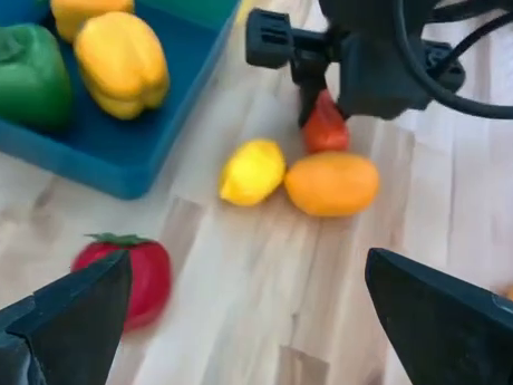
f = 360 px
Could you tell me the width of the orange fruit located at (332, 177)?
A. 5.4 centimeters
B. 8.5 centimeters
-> A. 5.4 centimeters
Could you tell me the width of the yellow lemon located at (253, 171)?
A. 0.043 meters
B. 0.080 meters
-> A. 0.043 meters
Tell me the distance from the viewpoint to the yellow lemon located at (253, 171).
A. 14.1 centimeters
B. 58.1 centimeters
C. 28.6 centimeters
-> C. 28.6 centimeters
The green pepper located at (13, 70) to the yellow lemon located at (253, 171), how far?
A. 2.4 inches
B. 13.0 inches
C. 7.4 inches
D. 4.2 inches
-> C. 7.4 inches
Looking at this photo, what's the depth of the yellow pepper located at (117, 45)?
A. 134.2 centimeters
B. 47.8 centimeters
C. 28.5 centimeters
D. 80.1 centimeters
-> C. 28.5 centimeters
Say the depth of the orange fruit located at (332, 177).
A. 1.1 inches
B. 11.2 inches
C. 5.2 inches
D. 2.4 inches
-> B. 11.2 inches
